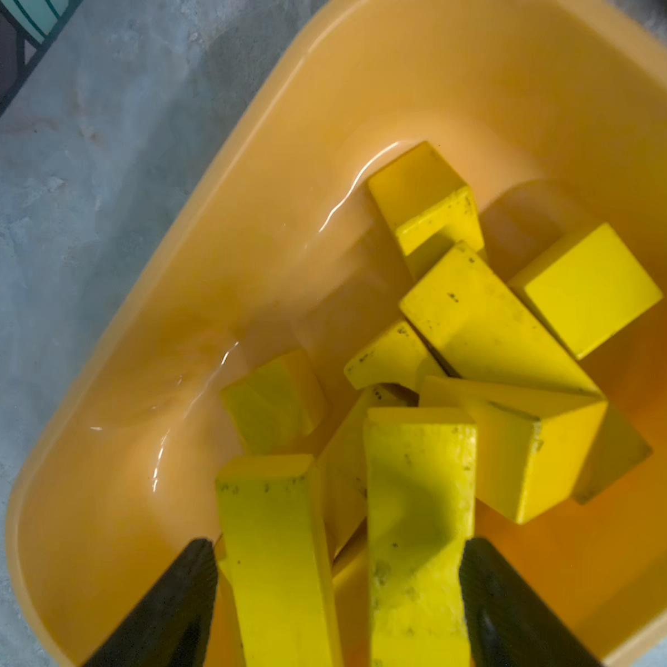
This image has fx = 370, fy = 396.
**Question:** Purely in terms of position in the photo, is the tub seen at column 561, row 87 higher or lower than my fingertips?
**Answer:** Higher.

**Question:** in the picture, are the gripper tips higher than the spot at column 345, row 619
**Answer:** Yes.

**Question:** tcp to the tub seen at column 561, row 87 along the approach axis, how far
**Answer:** 0.07 metres.

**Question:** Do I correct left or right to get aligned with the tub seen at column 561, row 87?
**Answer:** Right.

